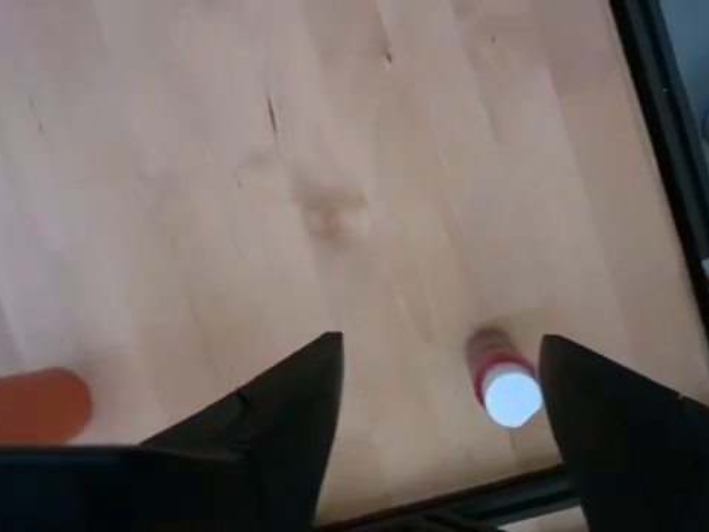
What's the z-distance of the black frame rail near column 665, row 176 from the camera? Answer in mm. Roughly is fine.
Answer:
297
please estimate depth for the white cap near column 511, row 390
Answer in mm. Roughly is fine.
Answer:
220
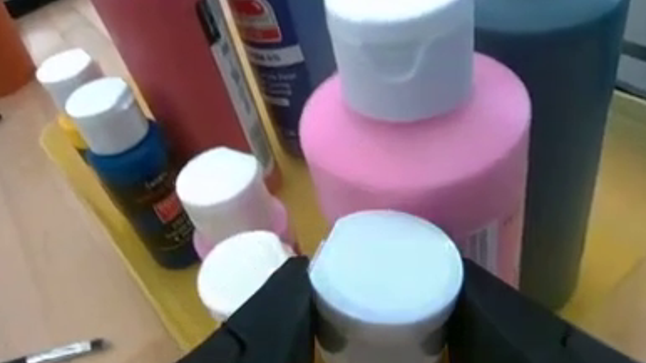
What's the z-distance of the white-capped yellow bottle near column 379, row 332 from the camera? Answer in mm. Roughly is fine.
Answer:
86
please estimate depth for point column 300, row 77
Answer in mm. Roughly is fine.
Answer:
274
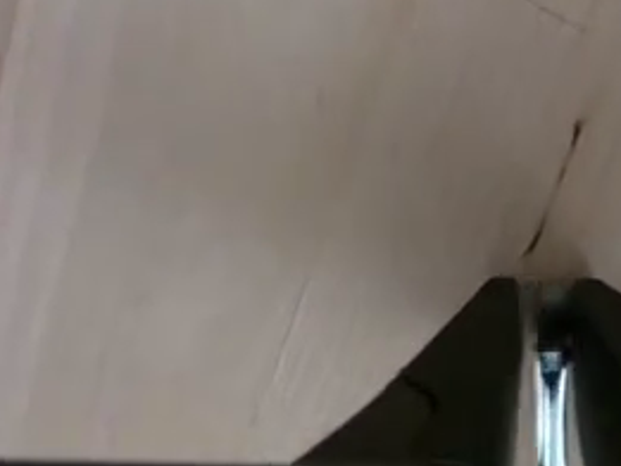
What's the z-distance of the paintbrush near column 550, row 436 from the camera? Answer in mm. Roughly is fine.
Answer:
101
please estimate depth for point column 174, row 65
Answer in mm. Roughly is fine.
Answer:
93
